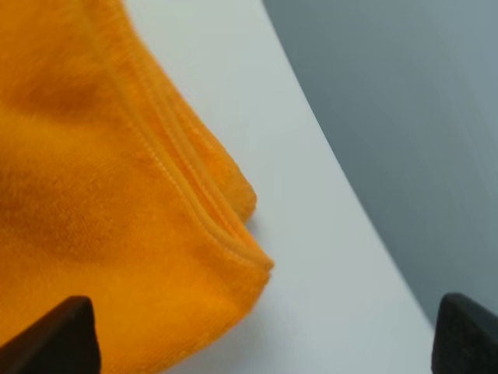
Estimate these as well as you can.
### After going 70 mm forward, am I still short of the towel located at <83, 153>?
Yes

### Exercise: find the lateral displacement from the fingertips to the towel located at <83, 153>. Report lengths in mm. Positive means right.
-74

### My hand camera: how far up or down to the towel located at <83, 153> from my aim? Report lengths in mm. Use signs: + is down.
-5

